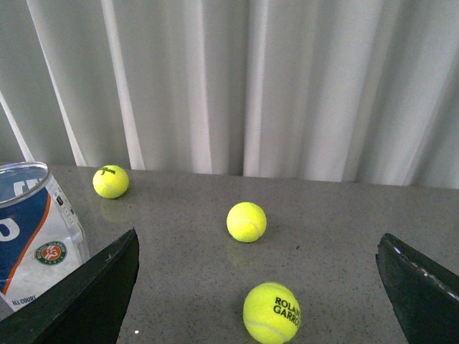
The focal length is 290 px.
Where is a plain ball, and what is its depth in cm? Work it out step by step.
Position in the image: (246, 221)
Endpoints: (232, 236), (260, 207)
Span in pixels = √((260 - 232)² + (236 - 207)²) = 40 px
Physical span ≈ 6.8 cm
Depth = focal length × physical span / span in pixels = 290 × 6.8 / 40 = 49.3 cm
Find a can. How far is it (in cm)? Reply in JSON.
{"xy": [31, 236], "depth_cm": 23.6}
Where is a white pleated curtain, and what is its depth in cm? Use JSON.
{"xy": [287, 86], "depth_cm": 58.7}
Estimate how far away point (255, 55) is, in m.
0.546
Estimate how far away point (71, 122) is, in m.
0.648
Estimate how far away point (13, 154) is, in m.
0.749
